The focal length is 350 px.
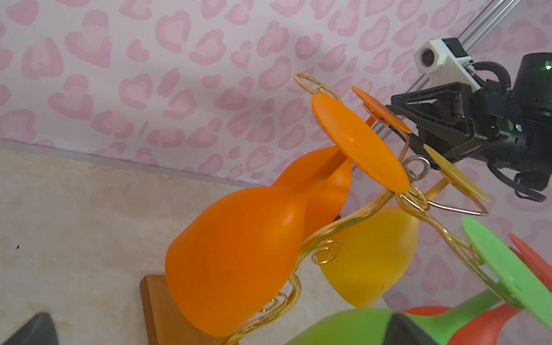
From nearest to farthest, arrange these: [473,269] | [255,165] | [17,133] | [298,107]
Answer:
[473,269], [17,133], [298,107], [255,165]

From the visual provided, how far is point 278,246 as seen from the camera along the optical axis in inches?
10.05

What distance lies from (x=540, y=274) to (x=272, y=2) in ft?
1.51

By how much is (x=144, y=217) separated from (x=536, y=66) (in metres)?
0.54

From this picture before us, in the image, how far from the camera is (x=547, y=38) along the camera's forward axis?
79.8cm

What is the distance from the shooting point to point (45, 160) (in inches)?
18.59

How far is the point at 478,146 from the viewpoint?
1.332 ft

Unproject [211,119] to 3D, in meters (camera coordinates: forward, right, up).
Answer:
(0.659, -0.128, 0.095)

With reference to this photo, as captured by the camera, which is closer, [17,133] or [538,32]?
[17,133]

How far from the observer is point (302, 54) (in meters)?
0.67

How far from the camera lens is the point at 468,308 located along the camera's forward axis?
235 mm

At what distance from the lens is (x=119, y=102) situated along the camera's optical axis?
528mm

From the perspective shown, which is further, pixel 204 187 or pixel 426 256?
pixel 426 256

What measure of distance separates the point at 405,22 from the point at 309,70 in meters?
0.23

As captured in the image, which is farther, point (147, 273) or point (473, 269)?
point (147, 273)

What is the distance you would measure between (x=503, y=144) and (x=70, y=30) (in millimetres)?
529

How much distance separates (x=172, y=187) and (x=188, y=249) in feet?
1.20

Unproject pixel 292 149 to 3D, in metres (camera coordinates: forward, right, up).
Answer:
(0.862, 0.031, 0.054)

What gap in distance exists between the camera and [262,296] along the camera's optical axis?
0.27 metres

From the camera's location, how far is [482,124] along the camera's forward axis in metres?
0.40

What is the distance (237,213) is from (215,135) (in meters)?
0.45

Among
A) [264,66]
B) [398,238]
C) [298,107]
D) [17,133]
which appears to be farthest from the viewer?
[298,107]

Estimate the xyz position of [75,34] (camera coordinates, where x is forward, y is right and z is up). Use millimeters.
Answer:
(423, -272, 174)
